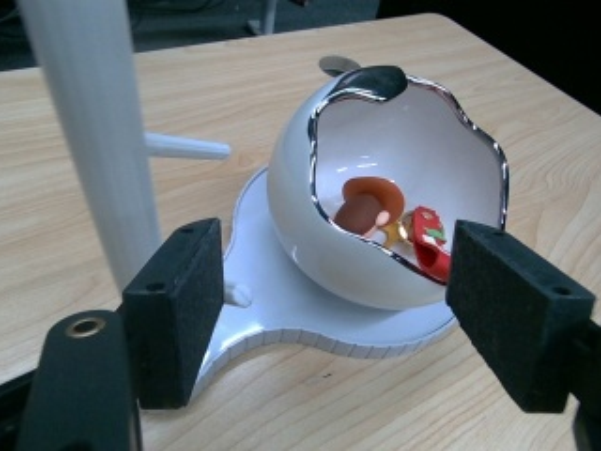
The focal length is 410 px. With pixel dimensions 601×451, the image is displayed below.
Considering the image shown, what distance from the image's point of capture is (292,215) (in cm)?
19.3

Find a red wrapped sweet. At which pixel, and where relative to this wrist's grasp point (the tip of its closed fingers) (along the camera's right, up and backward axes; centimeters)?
(431,247), offset (5.3, -0.3, -8.0)

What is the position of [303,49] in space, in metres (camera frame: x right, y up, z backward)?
(0.003, 0.196, -0.455)

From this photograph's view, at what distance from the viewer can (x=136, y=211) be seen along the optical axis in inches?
4.88

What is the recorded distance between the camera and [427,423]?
0.715 ft

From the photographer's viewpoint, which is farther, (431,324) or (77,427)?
(431,324)

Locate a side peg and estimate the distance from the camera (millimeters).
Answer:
(181, 145), 136 millimeters

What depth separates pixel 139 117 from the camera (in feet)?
0.35

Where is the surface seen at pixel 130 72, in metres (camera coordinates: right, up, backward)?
(-0.041, 0.036, -0.096)

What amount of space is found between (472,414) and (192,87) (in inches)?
13.36

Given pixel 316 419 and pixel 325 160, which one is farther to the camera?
pixel 325 160

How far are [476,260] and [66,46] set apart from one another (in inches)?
3.84

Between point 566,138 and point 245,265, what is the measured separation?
1.251 ft

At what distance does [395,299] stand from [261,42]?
35.9 centimetres

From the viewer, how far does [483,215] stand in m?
0.23

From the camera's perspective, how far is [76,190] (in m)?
0.28

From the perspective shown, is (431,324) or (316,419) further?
(431,324)

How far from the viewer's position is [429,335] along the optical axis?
9.30 inches

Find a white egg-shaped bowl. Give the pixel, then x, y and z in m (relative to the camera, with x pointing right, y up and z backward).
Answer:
(342, 264), at (0.019, -0.017, -0.185)

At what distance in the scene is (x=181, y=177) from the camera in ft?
0.99

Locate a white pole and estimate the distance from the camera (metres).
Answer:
(91, 121), 0.097 metres
